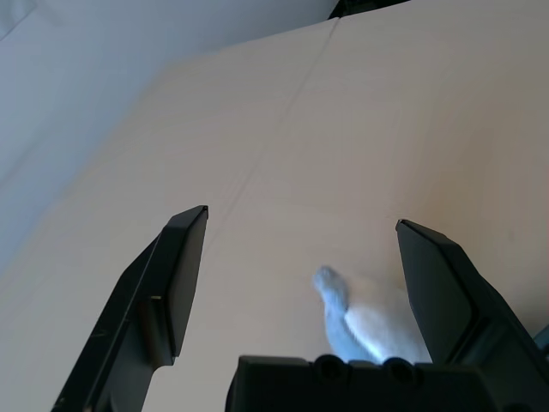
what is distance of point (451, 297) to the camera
Approximately 8.9 cm.
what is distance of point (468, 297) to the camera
Approximately 8.2 cm.
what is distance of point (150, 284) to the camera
Approximately 8.2 cm.
